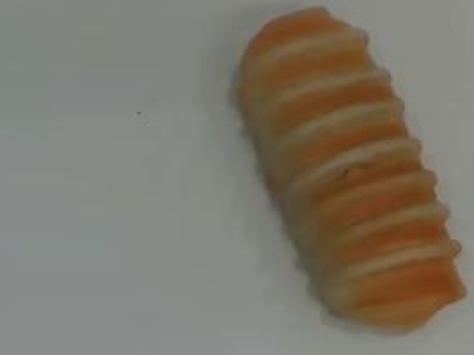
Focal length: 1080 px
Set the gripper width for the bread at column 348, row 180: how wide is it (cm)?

6.2 cm

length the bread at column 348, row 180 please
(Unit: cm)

Probably 14.5 cm.

